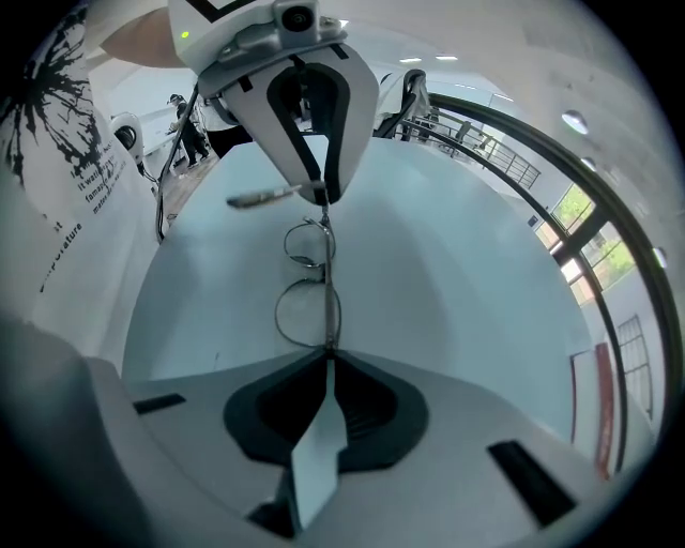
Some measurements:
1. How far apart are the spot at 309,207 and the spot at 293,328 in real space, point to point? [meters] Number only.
0.177
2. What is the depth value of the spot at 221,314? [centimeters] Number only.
13.3
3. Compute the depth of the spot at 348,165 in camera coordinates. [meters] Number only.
0.086
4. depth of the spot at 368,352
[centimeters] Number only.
12.7
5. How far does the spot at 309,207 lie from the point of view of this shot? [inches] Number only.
9.1
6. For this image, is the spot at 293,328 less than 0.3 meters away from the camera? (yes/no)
Yes.
